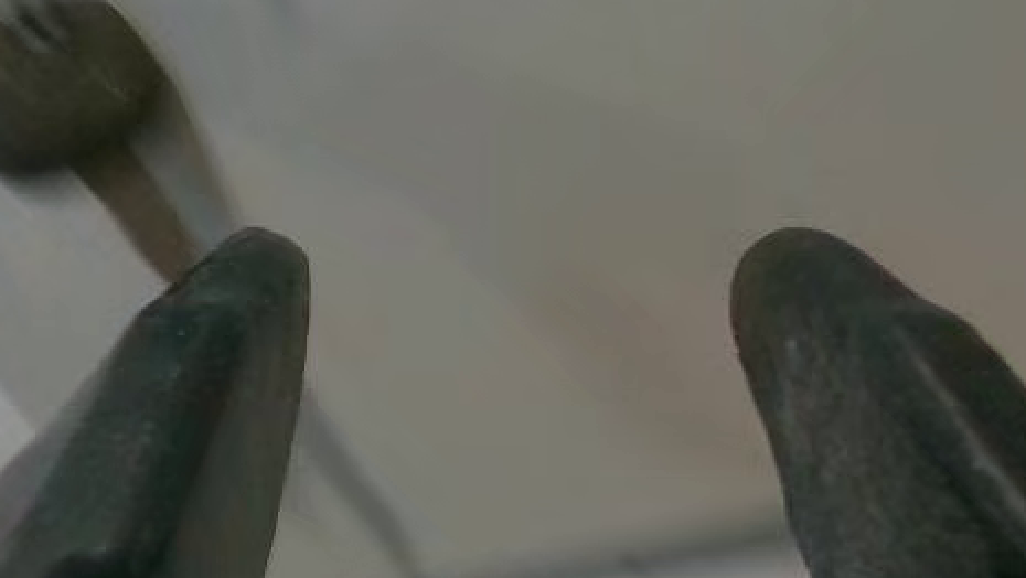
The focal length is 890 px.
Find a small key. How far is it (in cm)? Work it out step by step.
Location: (45, 98)
Edges: (16, 13), (131, 242)
Size in the image = √((131 − 16)² + (242 − 13)²) = 256 px
Actual size ≈ 4.1 cm
Depth = focal length × actual size ÷ size in the image = 890 × 4.1 ÷ 256 = 14.3 cm
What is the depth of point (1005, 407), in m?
0.063
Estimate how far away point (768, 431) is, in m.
0.093
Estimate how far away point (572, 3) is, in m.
0.105
